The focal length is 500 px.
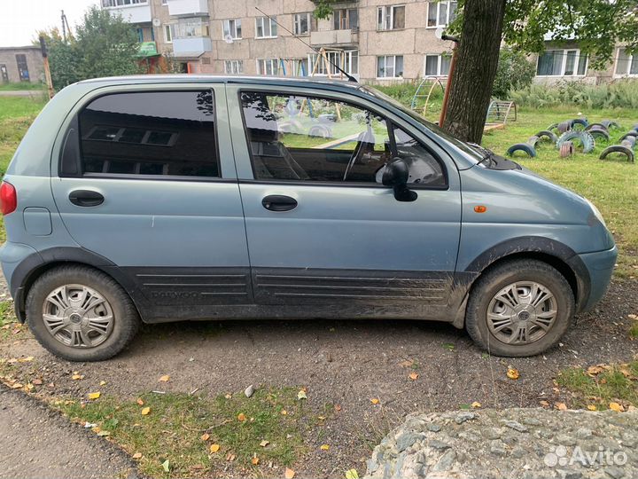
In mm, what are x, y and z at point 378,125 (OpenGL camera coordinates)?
(422, 804, -3510)

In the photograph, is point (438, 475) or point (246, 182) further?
point (246, 182)

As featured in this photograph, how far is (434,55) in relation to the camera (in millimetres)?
33094

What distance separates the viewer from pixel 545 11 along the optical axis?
7617mm

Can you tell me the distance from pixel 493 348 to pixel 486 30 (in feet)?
11.4

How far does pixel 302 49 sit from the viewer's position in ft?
124

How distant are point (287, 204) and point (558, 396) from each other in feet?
7.09

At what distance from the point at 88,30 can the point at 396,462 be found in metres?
44.5

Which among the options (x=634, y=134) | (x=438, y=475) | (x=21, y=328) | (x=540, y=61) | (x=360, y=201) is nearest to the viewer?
(x=438, y=475)

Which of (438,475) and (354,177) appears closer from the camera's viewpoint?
(438,475)

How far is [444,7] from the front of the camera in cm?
3192

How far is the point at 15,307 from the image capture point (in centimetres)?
354

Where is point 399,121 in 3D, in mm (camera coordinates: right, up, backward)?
(556, 820, -3447)

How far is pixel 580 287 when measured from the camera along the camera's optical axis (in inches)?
138

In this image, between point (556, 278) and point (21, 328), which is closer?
point (556, 278)

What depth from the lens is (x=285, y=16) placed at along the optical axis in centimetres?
3850

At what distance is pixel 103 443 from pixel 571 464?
7.95 ft

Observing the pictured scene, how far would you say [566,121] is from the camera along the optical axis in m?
16.6

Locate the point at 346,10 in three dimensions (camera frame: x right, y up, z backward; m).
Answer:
(1.94, 16.48, -35.78)

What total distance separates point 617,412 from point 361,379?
1501mm

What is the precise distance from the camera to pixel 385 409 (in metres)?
3.10

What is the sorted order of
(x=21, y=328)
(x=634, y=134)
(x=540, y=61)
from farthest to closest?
(x=540, y=61) → (x=634, y=134) → (x=21, y=328)

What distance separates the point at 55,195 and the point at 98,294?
74cm
